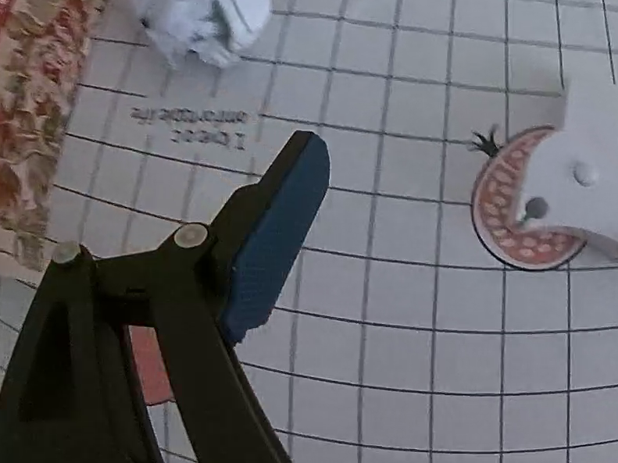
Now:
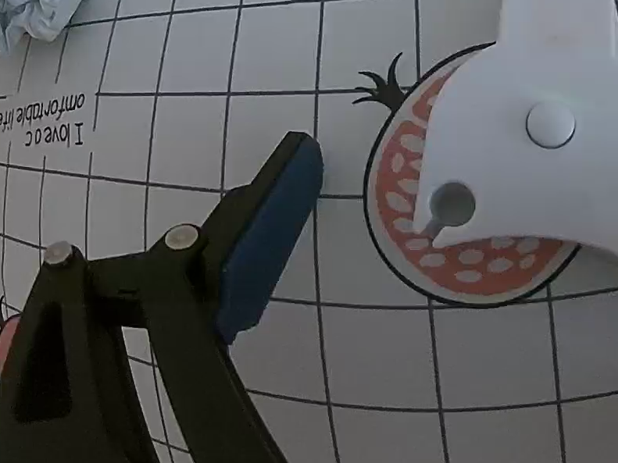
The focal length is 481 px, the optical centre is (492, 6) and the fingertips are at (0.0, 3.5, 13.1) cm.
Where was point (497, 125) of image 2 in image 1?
[561, 170]
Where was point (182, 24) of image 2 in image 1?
[341, 79]
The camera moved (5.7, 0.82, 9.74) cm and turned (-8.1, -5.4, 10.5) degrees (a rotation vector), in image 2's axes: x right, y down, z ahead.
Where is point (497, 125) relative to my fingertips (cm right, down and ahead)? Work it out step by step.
Match in image 1: (561, 170)
Lens distortion: too large to triangulate
Depth by eye ≈ 10.1 cm
Right of the camera = (x − centre x) × depth / focal length = (497 − 492) × 10.1 / 481 = 0.1 cm
Down from the camera = (y − centre y) × depth / focal length = (125 − 6) × 10.1 / 481 = 2.5 cm
Offset = (right, down, depth) − fingertips = (0.1, 2.5, 10.1) − (0.0, 3.5, 13.1) = (0.1, -1.0, -3.0) cm
Would the fingertips close on that exact spot? maybe
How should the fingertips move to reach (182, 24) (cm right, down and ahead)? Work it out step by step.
Match in image 1: (341, 79)
Lens distortion: too large to triangulate
Depth by eye ≈ 13.7 cm
Right of the camera ≈ -10.4 cm
Down from the camera ≈ 0.6 cm
Offset = (right, down, depth) − fingertips = (-10.4, 0.6, 13.7) − (0.0, 3.5, 13.1) = (-10.4, -2.9, 0.6) cm
Would the fingertips close on that exact spot? no
